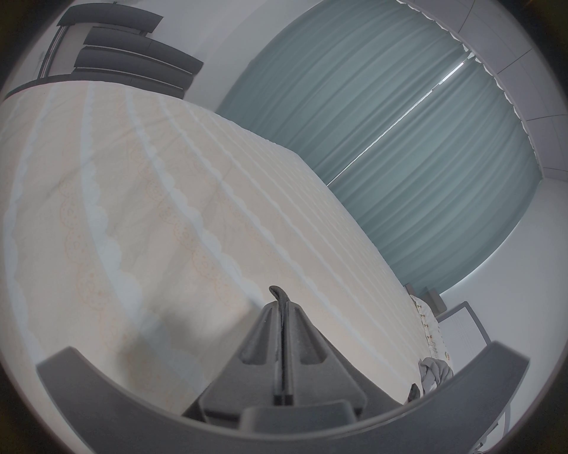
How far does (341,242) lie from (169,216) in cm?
40.6

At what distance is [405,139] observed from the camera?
946 millimetres

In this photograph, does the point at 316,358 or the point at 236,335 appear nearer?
the point at 316,358

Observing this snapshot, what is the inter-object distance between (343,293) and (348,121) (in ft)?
4.60

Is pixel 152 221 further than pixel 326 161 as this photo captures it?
No

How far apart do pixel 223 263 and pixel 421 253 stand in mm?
1720

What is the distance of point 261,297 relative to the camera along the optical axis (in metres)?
0.13

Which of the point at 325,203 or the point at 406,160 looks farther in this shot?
the point at 406,160

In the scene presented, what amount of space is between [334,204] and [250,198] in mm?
627

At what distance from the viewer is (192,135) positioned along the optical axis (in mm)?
224

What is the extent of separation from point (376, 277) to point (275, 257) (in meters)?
0.49

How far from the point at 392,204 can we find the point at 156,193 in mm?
1486

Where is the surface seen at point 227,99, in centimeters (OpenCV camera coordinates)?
(-67.3, -156.7, 148.7)

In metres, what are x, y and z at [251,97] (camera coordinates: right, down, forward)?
(-0.342, -1.432, 1.373)

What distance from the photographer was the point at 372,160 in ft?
3.64

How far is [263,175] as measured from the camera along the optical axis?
0.33 m

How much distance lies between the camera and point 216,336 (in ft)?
0.28

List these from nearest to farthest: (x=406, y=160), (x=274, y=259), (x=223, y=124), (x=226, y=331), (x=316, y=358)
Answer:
(x=316, y=358) → (x=226, y=331) → (x=274, y=259) → (x=223, y=124) → (x=406, y=160)

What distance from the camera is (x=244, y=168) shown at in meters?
0.28

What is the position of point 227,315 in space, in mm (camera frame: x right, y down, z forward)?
(-41, 65, 101)

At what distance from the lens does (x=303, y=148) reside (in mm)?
1307

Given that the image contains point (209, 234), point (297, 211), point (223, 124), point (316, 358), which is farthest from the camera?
point (223, 124)

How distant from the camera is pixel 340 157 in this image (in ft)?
3.95
